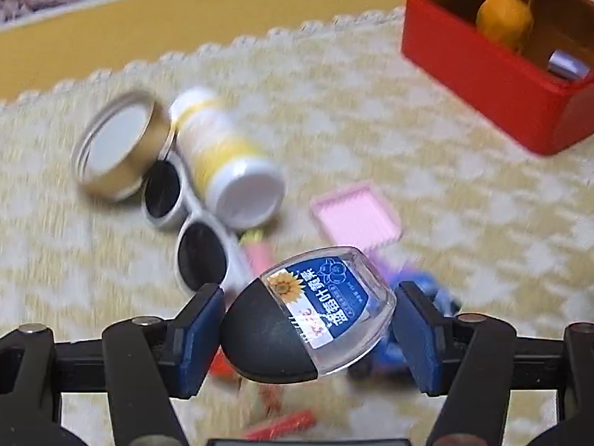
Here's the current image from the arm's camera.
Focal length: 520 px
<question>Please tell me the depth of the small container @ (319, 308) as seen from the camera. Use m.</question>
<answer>0.145 meters</answer>
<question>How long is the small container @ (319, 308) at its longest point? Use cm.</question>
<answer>5.2 centimeters</answer>
